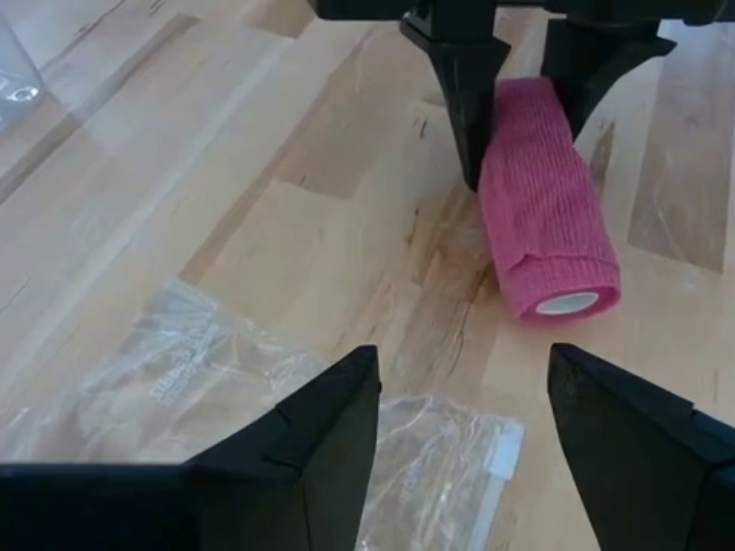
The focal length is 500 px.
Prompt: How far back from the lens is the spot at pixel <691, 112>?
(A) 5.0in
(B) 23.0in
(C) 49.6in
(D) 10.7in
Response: D

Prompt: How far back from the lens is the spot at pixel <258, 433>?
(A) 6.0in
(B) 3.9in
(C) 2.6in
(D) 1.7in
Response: C

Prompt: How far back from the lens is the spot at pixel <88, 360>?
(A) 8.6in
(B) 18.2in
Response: A

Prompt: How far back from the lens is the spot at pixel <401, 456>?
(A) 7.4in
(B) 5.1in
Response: A

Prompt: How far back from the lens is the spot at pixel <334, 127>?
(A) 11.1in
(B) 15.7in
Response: A

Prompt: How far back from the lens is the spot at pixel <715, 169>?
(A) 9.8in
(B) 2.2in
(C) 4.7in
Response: A

